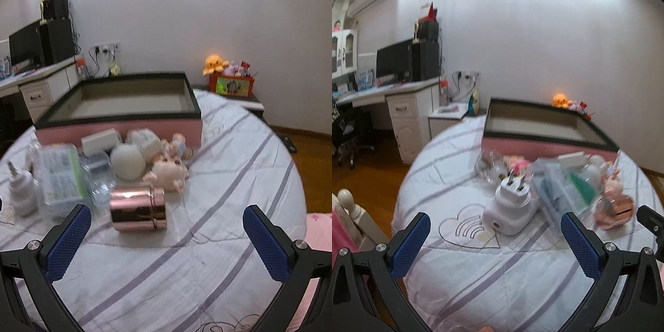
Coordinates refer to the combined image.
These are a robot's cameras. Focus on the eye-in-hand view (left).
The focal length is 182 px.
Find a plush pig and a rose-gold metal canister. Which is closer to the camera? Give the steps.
Plush pig: at (169, 172), depth ≈ 20.5 cm
Rose-gold metal canister: at (138, 208), depth ≈ 15.7 cm
Compare the depths: 15.7 < 20.5
Closer: rose-gold metal canister
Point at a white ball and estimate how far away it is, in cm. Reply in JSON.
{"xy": [128, 164], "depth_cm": 21.9}
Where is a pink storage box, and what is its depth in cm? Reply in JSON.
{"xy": [122, 109], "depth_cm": 38.2}
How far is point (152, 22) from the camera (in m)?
1.125
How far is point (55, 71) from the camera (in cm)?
103.1
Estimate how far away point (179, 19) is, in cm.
109.8
